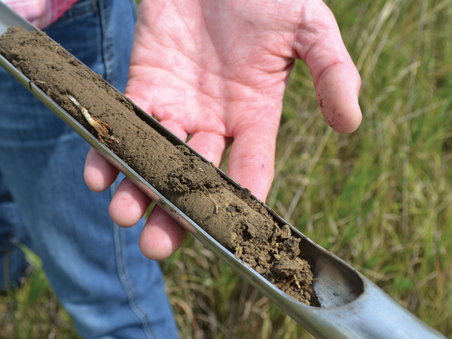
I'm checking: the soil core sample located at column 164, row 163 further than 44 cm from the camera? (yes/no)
no
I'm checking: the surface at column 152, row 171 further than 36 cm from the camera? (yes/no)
no
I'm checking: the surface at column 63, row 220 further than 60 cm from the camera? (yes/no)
no
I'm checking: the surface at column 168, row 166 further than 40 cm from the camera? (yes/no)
no
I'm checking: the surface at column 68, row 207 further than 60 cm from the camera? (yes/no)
no
